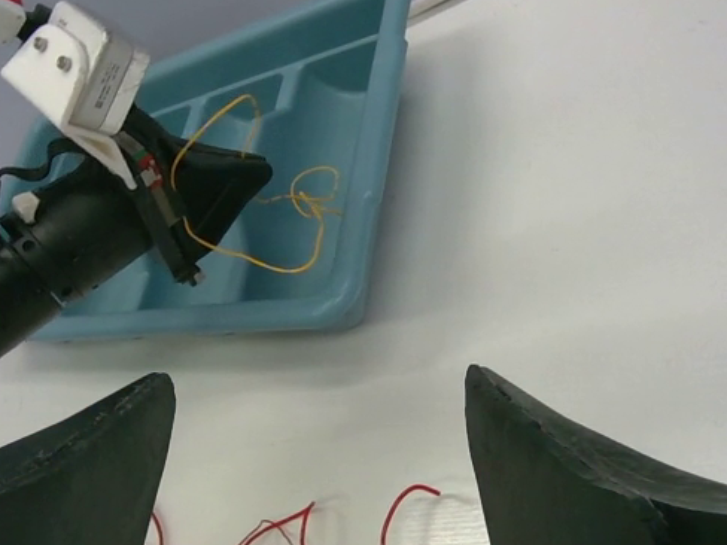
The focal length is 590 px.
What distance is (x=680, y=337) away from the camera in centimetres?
32.6

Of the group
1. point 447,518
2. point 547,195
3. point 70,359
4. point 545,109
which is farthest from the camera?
point 70,359

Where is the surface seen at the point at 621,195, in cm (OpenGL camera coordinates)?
(16.4, 4.8, -38.4)

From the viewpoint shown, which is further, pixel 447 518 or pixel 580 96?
pixel 580 96

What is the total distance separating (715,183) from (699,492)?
340 millimetres

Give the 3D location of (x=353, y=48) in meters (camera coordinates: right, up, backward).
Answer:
(-0.009, 0.189, -0.508)

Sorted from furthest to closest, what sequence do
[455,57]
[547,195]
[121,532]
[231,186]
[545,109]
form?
[455,57]
[545,109]
[547,195]
[231,186]
[121,532]

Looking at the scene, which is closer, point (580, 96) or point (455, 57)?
point (580, 96)

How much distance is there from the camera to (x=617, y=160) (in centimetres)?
39.8

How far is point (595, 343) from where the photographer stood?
0.35 metres

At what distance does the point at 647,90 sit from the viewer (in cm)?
41.2

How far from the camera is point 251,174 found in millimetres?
382

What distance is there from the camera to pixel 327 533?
0.37m

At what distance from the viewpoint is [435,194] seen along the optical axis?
46.1 centimetres

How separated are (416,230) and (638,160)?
156 mm

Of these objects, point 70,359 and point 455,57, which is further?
point 70,359

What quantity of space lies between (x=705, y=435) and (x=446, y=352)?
154 millimetres

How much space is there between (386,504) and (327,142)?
1.044 feet

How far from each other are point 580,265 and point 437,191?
13.1cm

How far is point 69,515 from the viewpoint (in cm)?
8.8

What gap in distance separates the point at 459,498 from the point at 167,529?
0.24 m

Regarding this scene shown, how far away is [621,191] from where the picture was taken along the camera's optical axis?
1.263ft

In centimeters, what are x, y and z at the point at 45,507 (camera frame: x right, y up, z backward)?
(-4.6, -3.4, -8.1)
